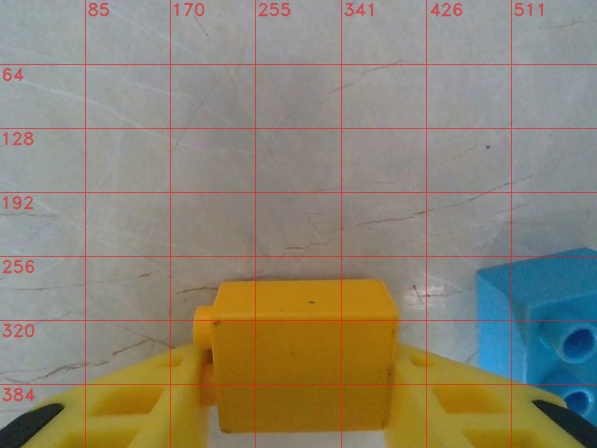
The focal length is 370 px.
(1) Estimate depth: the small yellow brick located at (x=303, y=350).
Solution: 7.6 centimeters
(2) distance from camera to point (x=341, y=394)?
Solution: 7.9 centimeters
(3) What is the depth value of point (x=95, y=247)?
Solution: 8.3 centimeters
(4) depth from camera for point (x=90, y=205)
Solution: 8.0 centimeters
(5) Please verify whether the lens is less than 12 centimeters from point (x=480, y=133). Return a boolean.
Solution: True
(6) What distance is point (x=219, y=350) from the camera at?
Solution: 7.5 centimeters
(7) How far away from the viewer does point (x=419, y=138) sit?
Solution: 8.3 centimeters
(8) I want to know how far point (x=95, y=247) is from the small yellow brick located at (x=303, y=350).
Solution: 5.2 centimeters
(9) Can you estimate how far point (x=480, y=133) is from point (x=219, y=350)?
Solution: 7.6 centimeters
